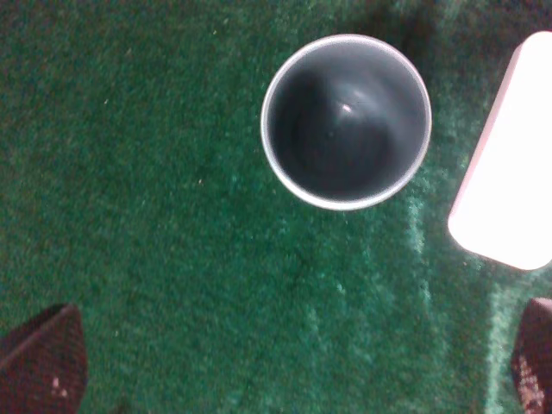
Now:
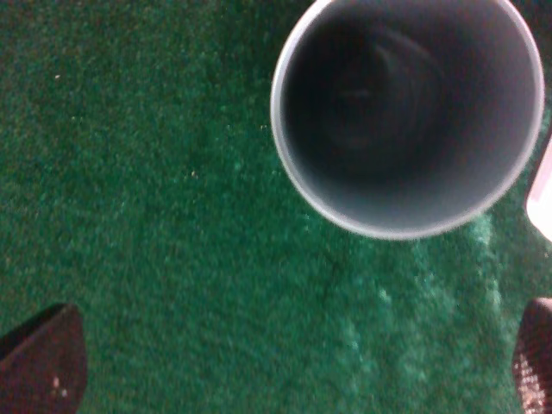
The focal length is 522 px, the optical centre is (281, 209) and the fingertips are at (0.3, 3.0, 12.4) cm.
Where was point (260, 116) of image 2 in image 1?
[254, 143]
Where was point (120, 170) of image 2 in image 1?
[144, 175]
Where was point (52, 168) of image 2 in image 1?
[92, 170]
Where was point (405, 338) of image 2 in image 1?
[355, 324]
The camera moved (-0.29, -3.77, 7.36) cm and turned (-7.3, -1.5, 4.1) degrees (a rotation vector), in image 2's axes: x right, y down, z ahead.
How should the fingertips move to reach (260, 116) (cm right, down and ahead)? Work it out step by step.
Same point in image 1: (254, 143)
Lens distortion: small
Without the rotation = (254, 143) rotated by (7.3, 1.5, -4.1) degrees = (260, 76)
Parallax in y = 76 - 116 = -40 px
Pixels from centre = 76 - 209 = -133 px
Depth = (focal length × move down - pixels from centre × move ahead) / parallax = (522 × (-3.77) - (-133) × 7.36) / (-40) = (-1967.94 - (-978.88)) / (-40) = -989.06 / (-40) = 24.7 cm
Right of the camera = (x - centre x) × depth / focal length = (260 - 281) × 24.7 / 522 = -1.0 cm
Down from the camera = (y - centre y) × depth / focal length = (116 - 209) × 24.7 / 522 = -4.4 cm
From the fingertips = (right, down, depth) - fingertips = (-1.0, -4.4, 24.7) - (0.3, 3.0, 12.4) = (-1.3, -7.4, 12.3) cm
Between the fingers? no
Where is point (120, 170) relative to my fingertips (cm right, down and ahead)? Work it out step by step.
Same point in image 1: (144, 175)
Lens distortion: small
Without the rotation = (144, 175) rotated by (7.3, 1.5, -4.1) degrees = (152, 117)
Parallax in y = 117 - 170 = -53 px
Pixels from centre = 117 - 209 = -92 px
Depth = (focal length × move down - pixels from centre × move ahead) / parallax = (522 × (-3.77) - (-92) × 7.36) / (-53) = (-1967.94 - (-677.12)) / (-53) = -1290.82 / (-53) = 24.4 cm
Right of the camera = (x - centre x) × depth / focal length = (120 - 281) × 24.4 / 522 = -7.5 cm
Down from the camera = (y - centre y) × depth / focal length = (170 - 209) × 24.4 / 522 = -1.8 cm
From the fingertips = (right, down, depth) - fingertips = (-7.5, -1.8, 24.4) - (0.3, 3.0, 12.4) = (-7.8, -4.8, 12.0) cm
Between the fingers? no
